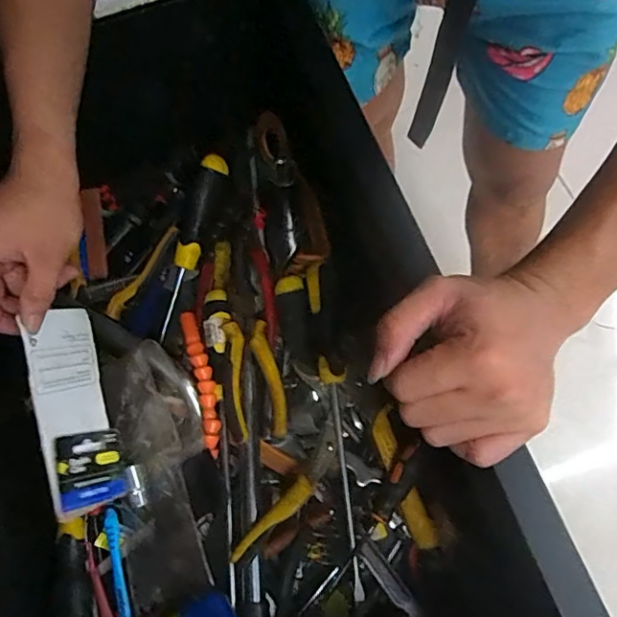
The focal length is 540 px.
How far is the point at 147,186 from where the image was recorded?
60.7cm

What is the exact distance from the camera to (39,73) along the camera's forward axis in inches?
14.82

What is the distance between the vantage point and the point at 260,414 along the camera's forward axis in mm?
490

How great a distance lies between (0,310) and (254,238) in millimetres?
250

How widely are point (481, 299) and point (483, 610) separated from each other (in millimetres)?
267

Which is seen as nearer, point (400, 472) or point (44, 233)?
point (44, 233)

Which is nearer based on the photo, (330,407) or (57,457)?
(57,457)

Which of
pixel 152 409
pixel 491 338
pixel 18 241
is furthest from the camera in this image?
pixel 152 409

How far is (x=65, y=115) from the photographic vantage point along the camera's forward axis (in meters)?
0.40

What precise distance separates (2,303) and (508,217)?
67.8cm

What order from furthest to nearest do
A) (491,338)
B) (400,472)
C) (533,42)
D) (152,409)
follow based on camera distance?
(533,42) → (152,409) → (400,472) → (491,338)

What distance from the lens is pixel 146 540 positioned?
46.6cm

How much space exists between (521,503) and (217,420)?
0.27 meters

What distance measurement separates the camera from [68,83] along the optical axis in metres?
0.40

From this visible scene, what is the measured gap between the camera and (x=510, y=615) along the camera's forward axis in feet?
1.28

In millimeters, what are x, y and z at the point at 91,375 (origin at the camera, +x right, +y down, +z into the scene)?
(-191, 61, 455)

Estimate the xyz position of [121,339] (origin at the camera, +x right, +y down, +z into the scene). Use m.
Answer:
(-0.194, 0.035, 0.539)

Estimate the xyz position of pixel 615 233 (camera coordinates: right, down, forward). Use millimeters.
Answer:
(169, -39, 313)

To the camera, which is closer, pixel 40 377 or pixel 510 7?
pixel 40 377

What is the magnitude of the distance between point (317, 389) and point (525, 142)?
1.284 ft

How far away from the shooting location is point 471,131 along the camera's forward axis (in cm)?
71.7

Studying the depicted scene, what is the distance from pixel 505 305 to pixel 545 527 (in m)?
0.13

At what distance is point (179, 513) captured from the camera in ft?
1.45
